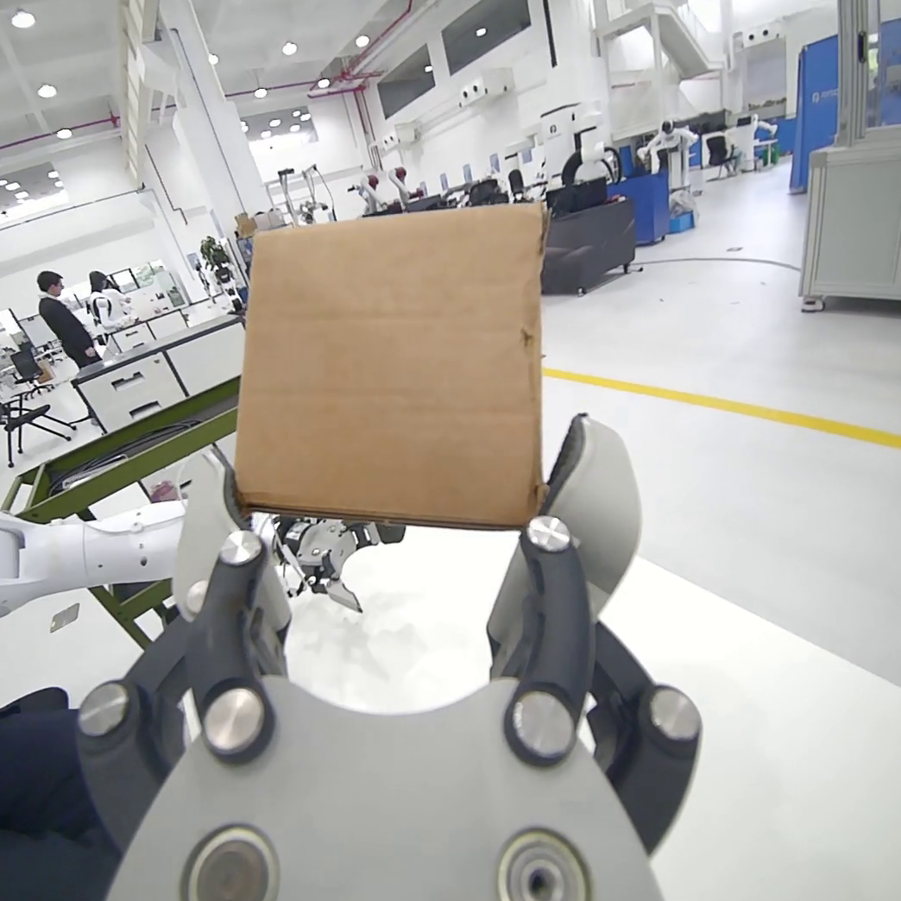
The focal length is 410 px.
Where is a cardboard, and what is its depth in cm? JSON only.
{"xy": [392, 374], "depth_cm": 10.1}
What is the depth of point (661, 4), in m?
4.110
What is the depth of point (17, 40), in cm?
353.7
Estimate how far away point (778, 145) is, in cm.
493.4
